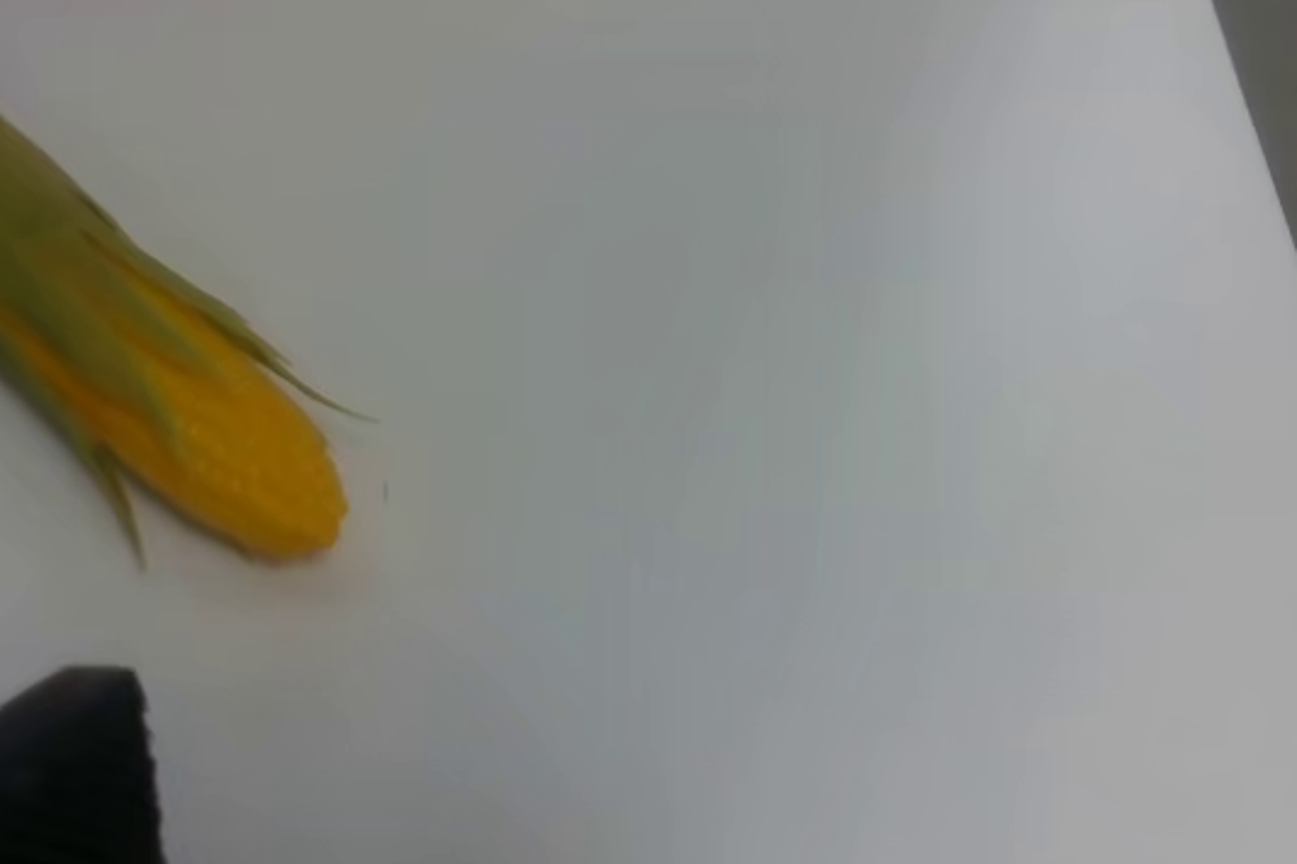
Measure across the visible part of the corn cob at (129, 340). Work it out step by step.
Actual size ≈ 5.2 cm
Endpoints: (55, 427), (184, 278)
Apparent size = √((184 − 55)² + (427 − 278)²) = 197 px
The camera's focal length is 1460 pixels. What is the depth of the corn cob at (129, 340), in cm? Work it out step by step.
Depth = focal length × actual size / apparent size = 1460 × 5.2 / 197 = 38.5 cm
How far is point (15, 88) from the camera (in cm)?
46.8
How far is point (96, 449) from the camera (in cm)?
39.6
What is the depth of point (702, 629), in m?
0.382
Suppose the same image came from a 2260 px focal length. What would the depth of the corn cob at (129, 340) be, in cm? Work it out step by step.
Depth = focal length × actual size / apparent size = 2260 × 5.2 / 197 = 59.7 cm
